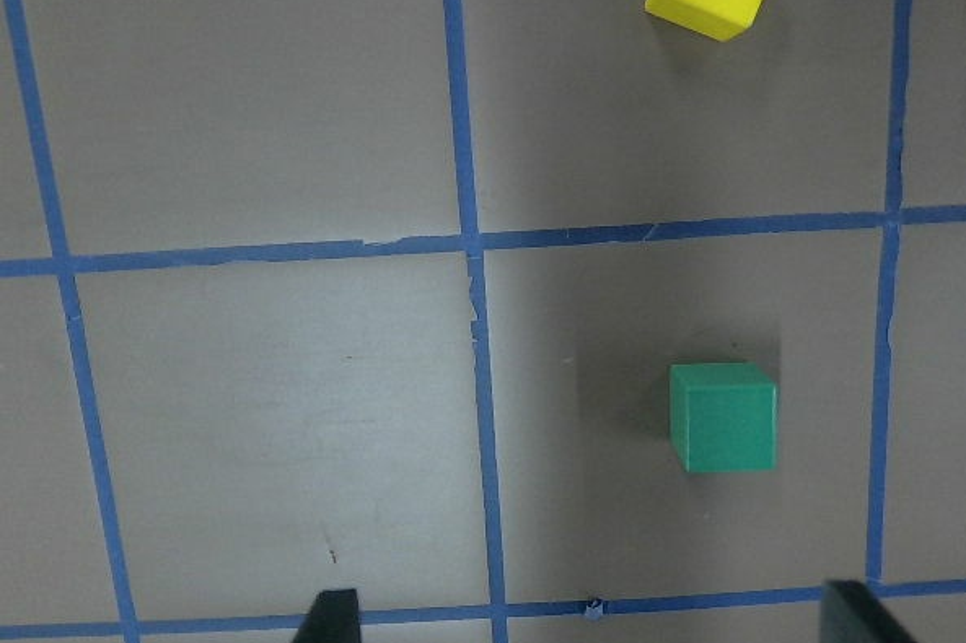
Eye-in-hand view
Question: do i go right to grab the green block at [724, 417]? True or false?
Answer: True

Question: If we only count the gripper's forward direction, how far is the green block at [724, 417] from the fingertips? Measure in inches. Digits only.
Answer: 9.8

